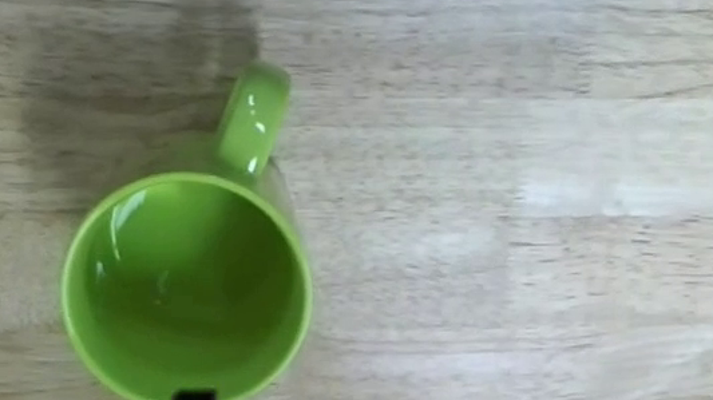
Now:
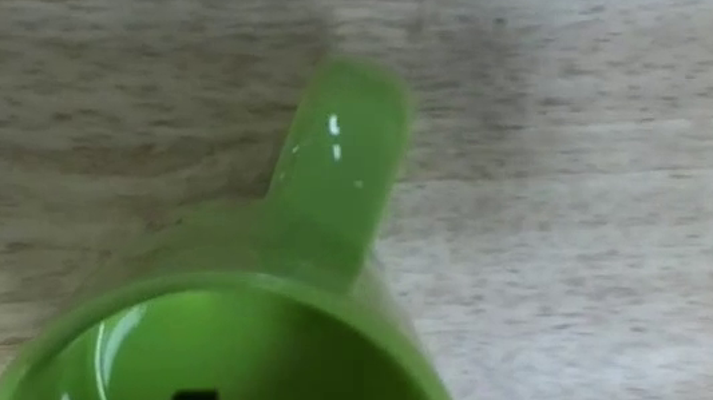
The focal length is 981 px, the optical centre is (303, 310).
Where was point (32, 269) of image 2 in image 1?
[73, 168]
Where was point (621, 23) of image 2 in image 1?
[428, 40]
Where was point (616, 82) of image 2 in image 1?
[424, 74]
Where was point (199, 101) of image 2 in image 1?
[178, 72]
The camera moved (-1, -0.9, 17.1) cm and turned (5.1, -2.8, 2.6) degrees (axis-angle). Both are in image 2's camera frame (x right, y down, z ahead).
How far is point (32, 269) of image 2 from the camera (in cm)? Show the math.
Same point in image 1: (73, 168)
Lens distortion: small
Corrected for the turn = (73, 168) rotated by (-5.1, 2.8, -2.6) degrees = (121, 266)
Parallax in x = 121 - 32 = 89 px
Pixels from centre = 121 - 303 = -182 px
Depth = (focal length * move right - pixels from centre * move ahead) / parallax = (981 * (-1) - (-182) * 17.1) / 89 = (-981 - (-3112.2)) / 89 = 2131.2 / 89 = 23.9 cm
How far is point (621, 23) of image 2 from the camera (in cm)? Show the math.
Same point in image 1: (428, 40)
Lens distortion: small
Corrected for the turn = (428, 40) rotated by (-5.1, 2.8, -2.6) degrees = (464, 124)
Parallax in x = 464 - 621 = -157 px
Pixels from centre = 464 - 303 = 161 px
Depth = (focal length * move right - pixels from centre * move ahead) / parallax = (981 * (-1) - 161 * 17.1) / (-157) = (-981 - 2753.1) / (-157) = -3734.1 / (-157) = 23.8 cm
